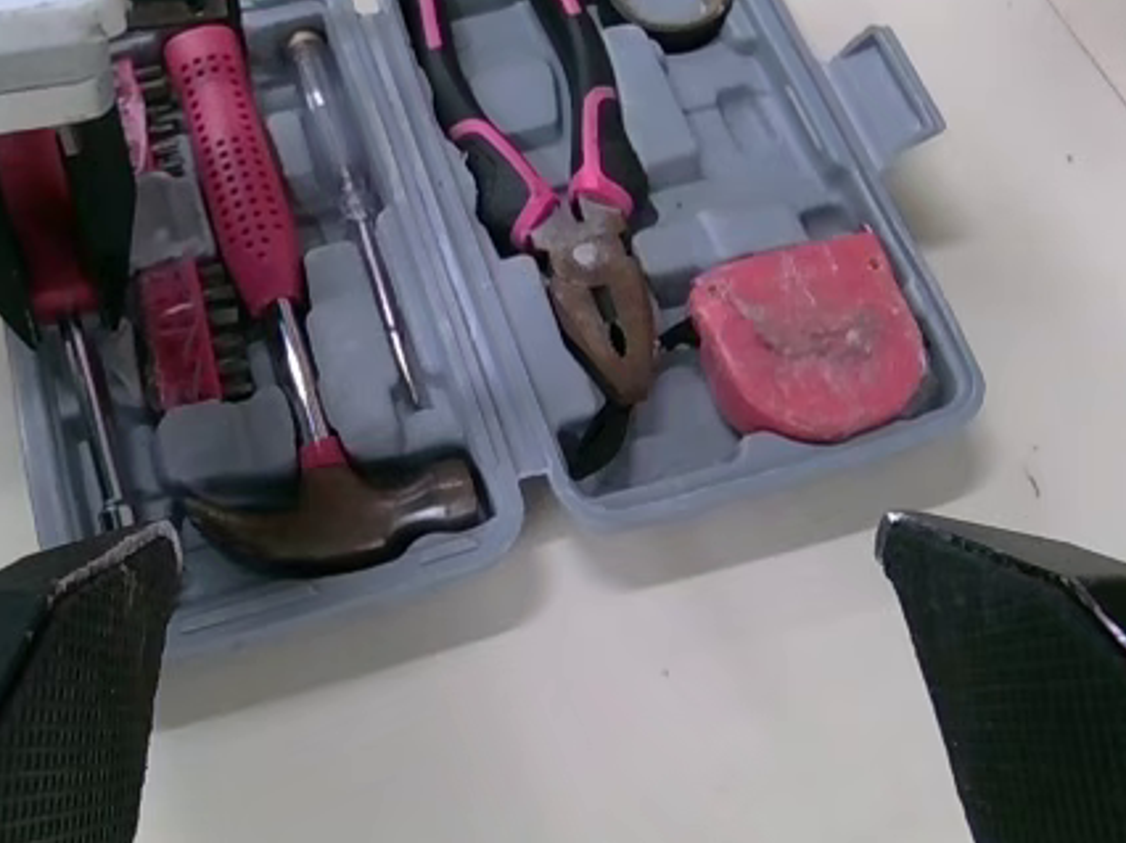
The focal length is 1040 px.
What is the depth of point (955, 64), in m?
0.337
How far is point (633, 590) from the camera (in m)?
0.271
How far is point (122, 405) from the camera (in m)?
0.282
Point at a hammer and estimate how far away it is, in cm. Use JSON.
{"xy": [350, 521], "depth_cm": 26.4}
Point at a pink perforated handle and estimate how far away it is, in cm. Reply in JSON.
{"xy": [244, 191], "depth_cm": 30.2}
